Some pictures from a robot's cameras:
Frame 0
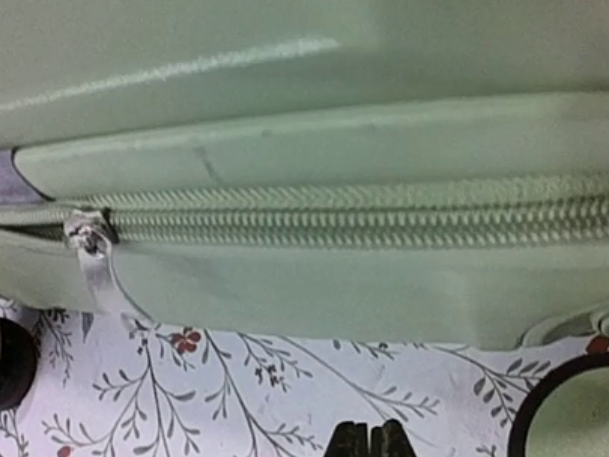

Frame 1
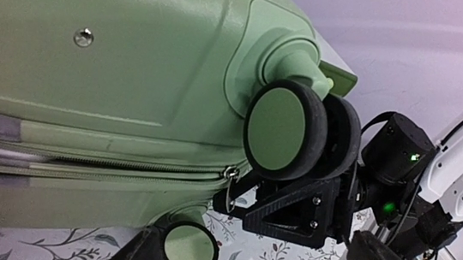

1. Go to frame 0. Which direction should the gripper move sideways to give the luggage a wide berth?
left
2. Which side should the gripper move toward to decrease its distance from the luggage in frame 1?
left
